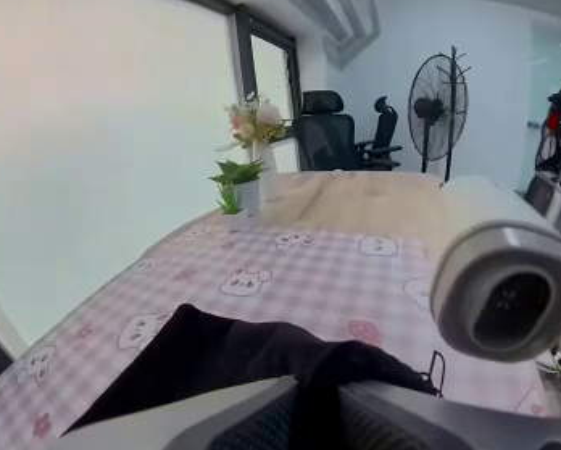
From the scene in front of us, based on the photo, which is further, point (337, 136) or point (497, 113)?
point (497, 113)

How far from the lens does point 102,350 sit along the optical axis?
0.29 m

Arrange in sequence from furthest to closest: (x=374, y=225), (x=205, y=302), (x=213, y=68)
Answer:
(x=213, y=68)
(x=374, y=225)
(x=205, y=302)

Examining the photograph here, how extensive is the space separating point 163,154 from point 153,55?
1.480 feet

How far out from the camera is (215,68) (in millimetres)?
1327

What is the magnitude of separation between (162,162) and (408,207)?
101.8 centimetres

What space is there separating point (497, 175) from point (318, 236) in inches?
134.13

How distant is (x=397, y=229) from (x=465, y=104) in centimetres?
286.2

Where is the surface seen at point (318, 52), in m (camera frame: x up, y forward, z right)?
(1.647, 2.083, 0.312)

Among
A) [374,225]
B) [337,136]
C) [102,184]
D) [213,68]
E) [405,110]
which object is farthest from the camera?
[405,110]

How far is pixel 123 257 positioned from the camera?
895 mm

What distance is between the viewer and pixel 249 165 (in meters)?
0.66

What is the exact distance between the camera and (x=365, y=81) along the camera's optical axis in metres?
2.81

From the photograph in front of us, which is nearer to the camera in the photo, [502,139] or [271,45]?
[271,45]

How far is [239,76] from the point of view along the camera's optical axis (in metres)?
1.49

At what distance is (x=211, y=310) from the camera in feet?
1.15

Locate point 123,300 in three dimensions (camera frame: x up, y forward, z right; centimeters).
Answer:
(-13.1, 40.5, -29.5)

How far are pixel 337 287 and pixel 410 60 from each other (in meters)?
3.39

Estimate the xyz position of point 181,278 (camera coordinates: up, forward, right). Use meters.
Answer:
(-0.098, 0.448, -0.191)

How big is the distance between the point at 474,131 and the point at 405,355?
135.96 inches

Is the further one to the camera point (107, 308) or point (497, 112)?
point (497, 112)

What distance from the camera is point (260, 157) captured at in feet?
2.45

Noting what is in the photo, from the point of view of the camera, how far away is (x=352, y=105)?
2.99m
